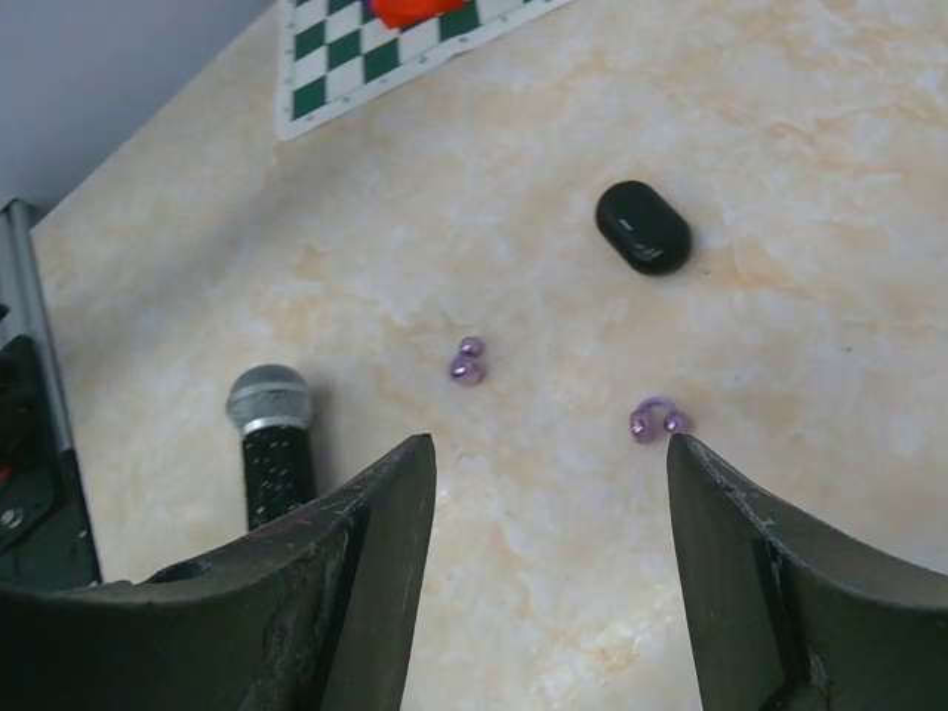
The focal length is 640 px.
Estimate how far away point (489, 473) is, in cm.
36.2
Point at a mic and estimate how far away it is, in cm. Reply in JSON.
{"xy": [270, 399], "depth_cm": 38.4}
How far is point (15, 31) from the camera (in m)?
0.589
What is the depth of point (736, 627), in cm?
9.2
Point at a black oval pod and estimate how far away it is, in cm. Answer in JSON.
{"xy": [645, 230], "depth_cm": 35.4}
